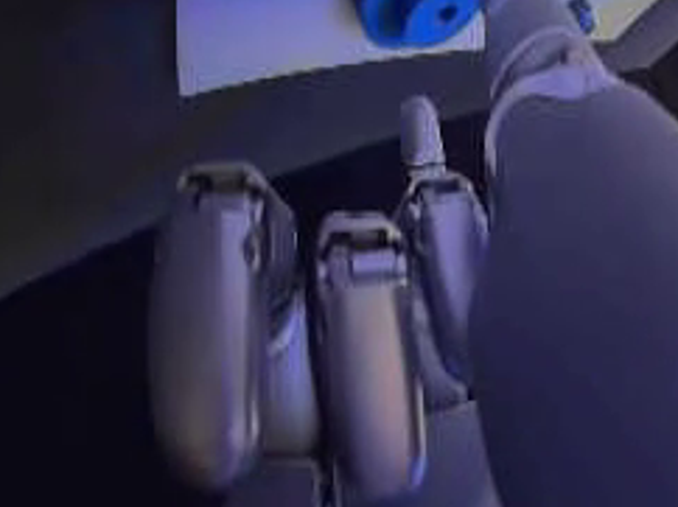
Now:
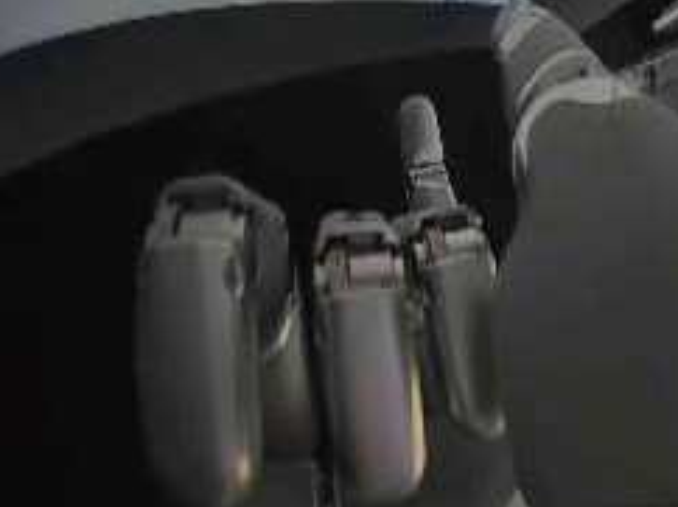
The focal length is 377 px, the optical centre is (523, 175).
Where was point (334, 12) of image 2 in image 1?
[477, 61]
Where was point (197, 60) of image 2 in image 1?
[356, 110]
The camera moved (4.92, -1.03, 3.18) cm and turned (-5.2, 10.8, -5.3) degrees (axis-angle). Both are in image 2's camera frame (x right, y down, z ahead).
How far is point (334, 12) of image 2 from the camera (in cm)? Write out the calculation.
In image 1: (477, 61)
Lens distortion: too large to triangulate
Depth by eye ≈ 22.5 cm
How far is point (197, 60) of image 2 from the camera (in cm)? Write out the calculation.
In image 1: (356, 110)
Lens distortion: too large to triangulate
Depth by eye ≈ 17.1 cm
